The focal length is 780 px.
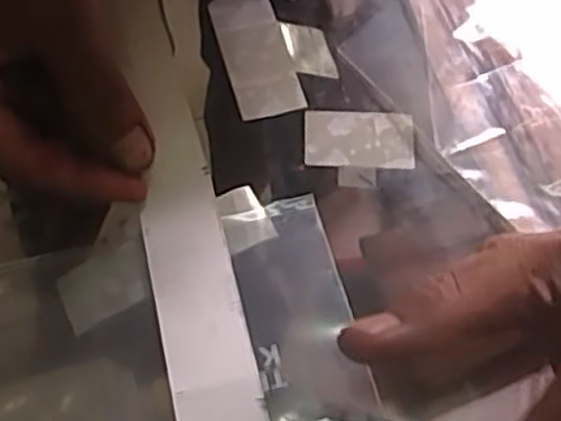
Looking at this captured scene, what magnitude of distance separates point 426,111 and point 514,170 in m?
0.041

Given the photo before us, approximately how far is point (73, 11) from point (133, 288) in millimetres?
96

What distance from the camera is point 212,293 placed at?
0.884 ft

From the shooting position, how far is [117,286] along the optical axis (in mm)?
272

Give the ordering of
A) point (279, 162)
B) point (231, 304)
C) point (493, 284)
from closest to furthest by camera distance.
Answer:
1. point (493, 284)
2. point (231, 304)
3. point (279, 162)

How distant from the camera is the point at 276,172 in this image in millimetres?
300

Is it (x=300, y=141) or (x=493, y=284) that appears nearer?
(x=493, y=284)

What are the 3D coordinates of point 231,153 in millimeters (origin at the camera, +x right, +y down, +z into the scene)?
(-19, -22, 303)

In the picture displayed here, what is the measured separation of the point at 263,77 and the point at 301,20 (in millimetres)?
36

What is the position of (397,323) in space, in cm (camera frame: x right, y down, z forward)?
(3.2, 3.2, 22.0)

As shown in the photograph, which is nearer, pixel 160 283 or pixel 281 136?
pixel 160 283

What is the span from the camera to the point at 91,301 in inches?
10.62

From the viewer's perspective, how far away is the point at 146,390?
14.19 inches

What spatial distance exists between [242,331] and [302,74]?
11.7 cm

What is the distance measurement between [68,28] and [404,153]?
13.4cm

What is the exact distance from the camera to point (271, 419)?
249 millimetres

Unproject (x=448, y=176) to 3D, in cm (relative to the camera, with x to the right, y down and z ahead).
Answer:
(6.3, -1.3, 29.7)

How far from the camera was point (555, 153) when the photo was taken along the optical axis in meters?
0.300

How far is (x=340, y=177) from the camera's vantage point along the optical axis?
299 mm

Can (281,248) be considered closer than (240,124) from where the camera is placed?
Yes

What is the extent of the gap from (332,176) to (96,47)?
0.329 ft

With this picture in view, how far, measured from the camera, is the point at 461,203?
0.289 meters

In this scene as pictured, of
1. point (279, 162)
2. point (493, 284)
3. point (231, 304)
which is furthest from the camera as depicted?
point (279, 162)
